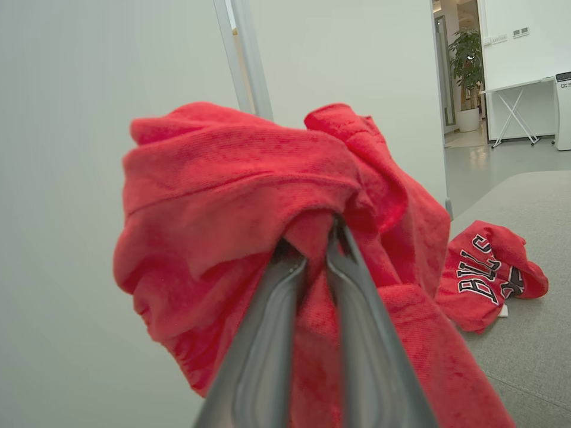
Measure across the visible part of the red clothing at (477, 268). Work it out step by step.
True size ≈ 12.2 cm
Edges: (458, 235), (501, 306)
Apparent size = sqrt((501 - 458)^2 + (306 - 235)^2) = 83 px
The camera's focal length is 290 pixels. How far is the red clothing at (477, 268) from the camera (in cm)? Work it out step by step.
Depth = focal length * true size / apparent size = 290 * 12.2 / 83 = 42.6 cm
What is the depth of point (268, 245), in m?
0.082
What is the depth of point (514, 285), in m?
0.442
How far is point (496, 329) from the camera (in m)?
0.420
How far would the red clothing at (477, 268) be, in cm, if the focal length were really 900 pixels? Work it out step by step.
Depth = focal length * true size / apparent size = 900 * 12.2 / 83 = 132.3 cm
